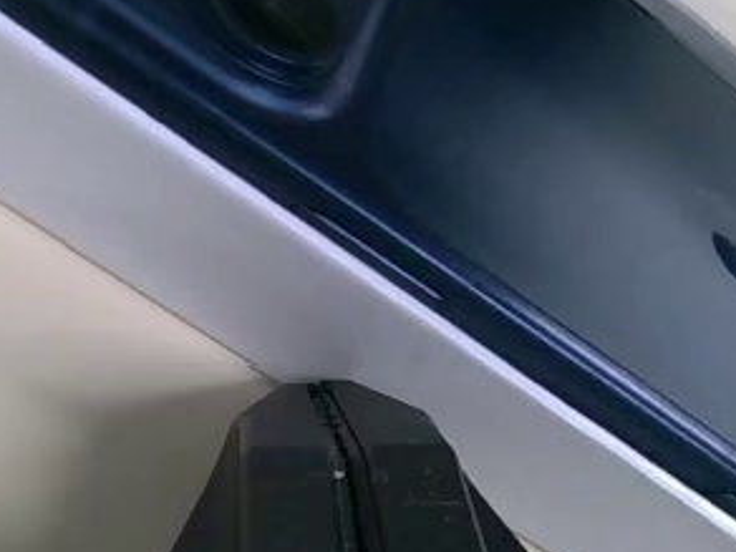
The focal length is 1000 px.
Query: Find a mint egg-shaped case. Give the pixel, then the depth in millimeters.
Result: not in view
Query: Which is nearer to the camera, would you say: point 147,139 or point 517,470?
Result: point 147,139
